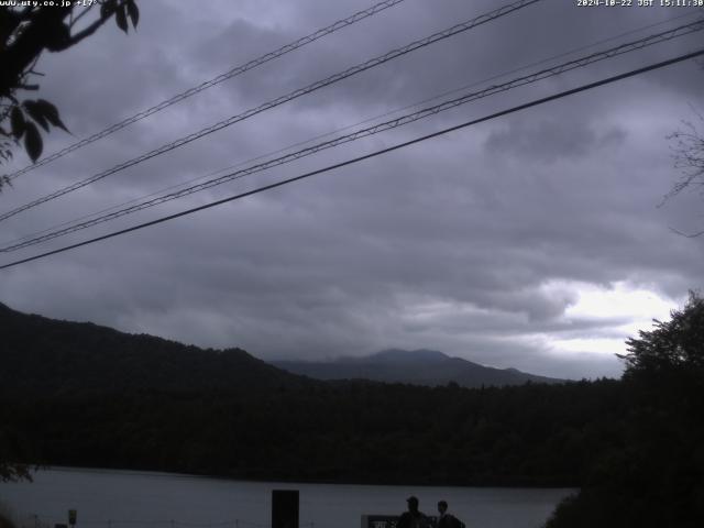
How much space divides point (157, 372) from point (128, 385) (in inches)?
377

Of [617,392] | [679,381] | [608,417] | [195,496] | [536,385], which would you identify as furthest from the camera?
[536,385]

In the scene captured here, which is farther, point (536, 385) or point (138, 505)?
point (536, 385)

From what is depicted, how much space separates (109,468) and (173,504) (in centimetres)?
1413

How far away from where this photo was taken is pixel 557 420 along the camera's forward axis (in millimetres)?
57938

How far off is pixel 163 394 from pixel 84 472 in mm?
9227

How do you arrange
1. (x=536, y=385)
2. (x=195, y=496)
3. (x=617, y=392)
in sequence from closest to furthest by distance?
(x=617, y=392), (x=195, y=496), (x=536, y=385)

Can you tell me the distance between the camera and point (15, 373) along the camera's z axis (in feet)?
174

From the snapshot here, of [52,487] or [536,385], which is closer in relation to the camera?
[52,487]

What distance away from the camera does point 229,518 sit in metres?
44.9

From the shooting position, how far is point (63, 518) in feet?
137

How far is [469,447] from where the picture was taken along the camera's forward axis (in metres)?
65.2

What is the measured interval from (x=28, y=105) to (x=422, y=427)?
6927 centimetres

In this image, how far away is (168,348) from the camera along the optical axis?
3059 inches

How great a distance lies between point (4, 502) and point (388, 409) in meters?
43.7

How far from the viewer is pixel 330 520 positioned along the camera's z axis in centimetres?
4444

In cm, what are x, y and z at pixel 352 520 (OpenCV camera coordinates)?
(3, 1313, 4506)

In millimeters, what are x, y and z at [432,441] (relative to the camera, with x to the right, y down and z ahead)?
(6248, 13730, 68125)

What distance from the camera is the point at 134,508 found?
4756 centimetres

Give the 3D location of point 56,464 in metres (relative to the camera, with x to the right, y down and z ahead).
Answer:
(-18.87, 12.82, 56.31)

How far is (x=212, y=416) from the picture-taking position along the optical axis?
6975 centimetres

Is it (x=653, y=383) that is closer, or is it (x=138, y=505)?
(x=653, y=383)

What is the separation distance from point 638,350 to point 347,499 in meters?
34.4
